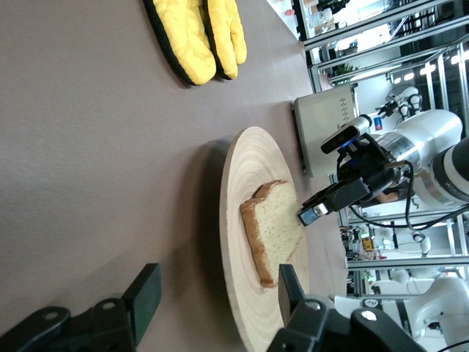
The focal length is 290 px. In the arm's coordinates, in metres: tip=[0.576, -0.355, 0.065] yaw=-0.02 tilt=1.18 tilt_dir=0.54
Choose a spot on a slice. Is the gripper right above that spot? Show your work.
Slice: at (272, 225)
Spot straight below the gripper: (128, 290)
Error right in the image ≈ 0.198 m
Error up in the image ≈ 0.087 m
Image right, in the arm's axes = (cos(yaw), sin(yaw)) = (cos(-0.02), sin(-0.02)) = (1.000, -0.020)
Image up, in the arm's axes = (-sin(yaw), cos(yaw)) = (0.020, 1.000)
Move = error right · image right + error up · image up = 0.198 · (1.000, -0.020) + 0.087 · (0.020, 1.000) = (0.200, 0.083) m
Target = tip + move = (0.576, -0.355) + (0.200, 0.083) = (0.776, -0.272) m
Distance to move = √(0.200² + 0.083²) = 0.217 m
Lined up (within 0.02 m)? 0.217 ≥ 0.02, so no
